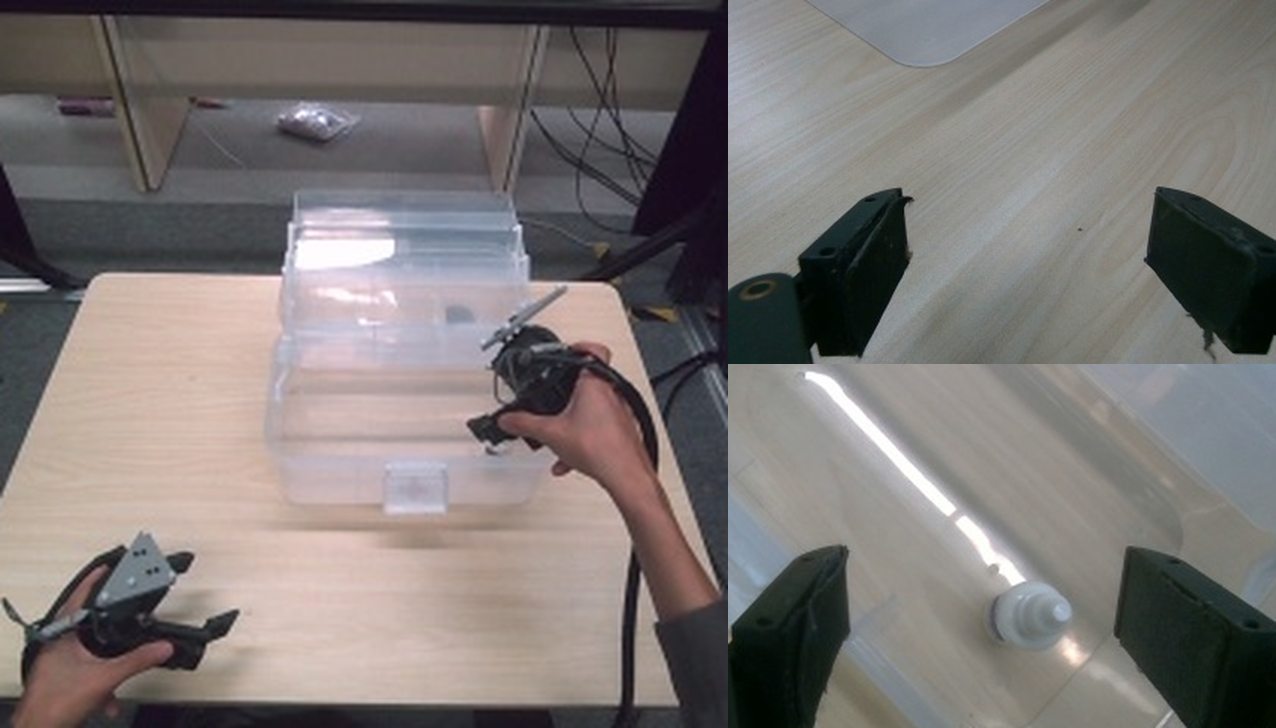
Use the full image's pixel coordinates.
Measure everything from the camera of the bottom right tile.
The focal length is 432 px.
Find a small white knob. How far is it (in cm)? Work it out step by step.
Location: (1026, 612)
Edge pixels: (1030, 582), (1030, 649)
Size in pixels = 649 - 582 = 67 px
True size ≈ 2.8 cm
Distance = focal length * true size / size in pixels = 432 * 2.8 / 67 = 18.1 cm
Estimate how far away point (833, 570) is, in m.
0.091
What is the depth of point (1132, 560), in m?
0.099
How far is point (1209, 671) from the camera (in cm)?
7.2
